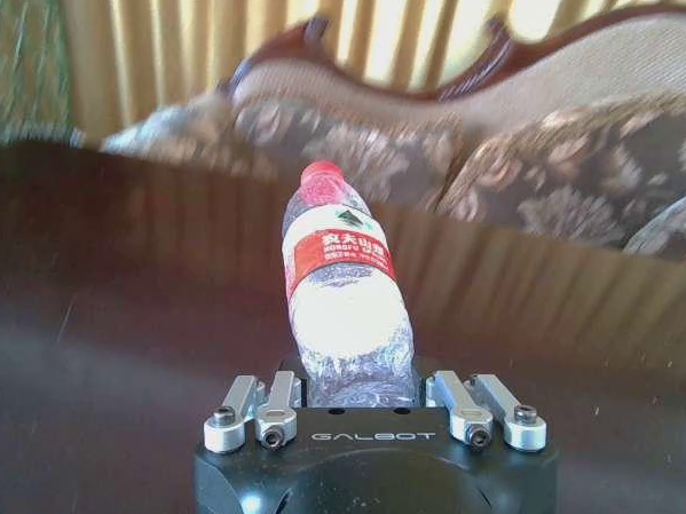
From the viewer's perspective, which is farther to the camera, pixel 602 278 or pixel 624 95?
pixel 624 95

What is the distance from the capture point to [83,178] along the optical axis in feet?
1.437

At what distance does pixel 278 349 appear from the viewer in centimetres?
28.3

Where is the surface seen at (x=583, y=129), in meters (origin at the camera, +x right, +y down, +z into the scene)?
(0.670, -0.355, 1.266)

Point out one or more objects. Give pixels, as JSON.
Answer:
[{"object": "bottle", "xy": [345, 294]}]

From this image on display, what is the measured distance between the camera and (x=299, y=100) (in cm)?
139.0

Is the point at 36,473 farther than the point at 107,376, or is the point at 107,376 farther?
the point at 107,376

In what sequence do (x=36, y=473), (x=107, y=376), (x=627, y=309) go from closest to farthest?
(x=36, y=473) < (x=107, y=376) < (x=627, y=309)

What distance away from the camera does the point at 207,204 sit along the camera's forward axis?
429 millimetres

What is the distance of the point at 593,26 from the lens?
138.0cm

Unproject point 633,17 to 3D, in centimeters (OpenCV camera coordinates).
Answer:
(86.0, -70.9, 135.0)

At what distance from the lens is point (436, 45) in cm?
193.6

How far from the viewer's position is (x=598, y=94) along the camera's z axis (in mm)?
1366

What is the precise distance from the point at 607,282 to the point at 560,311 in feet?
0.284

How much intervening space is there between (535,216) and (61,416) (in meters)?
1.297

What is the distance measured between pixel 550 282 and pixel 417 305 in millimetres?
140

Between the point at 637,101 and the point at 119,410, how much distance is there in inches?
56.89

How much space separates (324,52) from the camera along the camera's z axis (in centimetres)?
152.0
